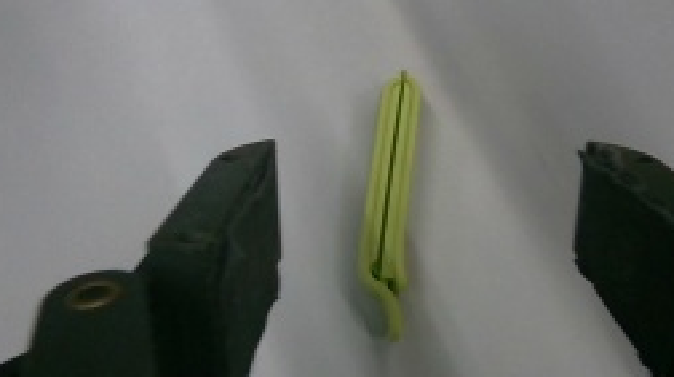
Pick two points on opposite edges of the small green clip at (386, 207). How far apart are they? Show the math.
Physical size ≈ 5.9 cm
Endpoints: (379, 302), (397, 75)
Size in the image = sqrt((397 - 379)^2 + (302 - 75)^2) = 228 px
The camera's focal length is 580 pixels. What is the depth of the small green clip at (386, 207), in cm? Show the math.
Depth = focal length * physical size / size in the image = 580 * 5.9 / 228 = 15.0 cm
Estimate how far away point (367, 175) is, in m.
0.157
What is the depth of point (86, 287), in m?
0.069
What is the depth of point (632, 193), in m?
0.083
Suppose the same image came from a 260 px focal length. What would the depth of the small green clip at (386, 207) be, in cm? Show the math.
Depth = focal length * physical size / size in the image = 260 * 5.9 / 228 = 6.7 cm
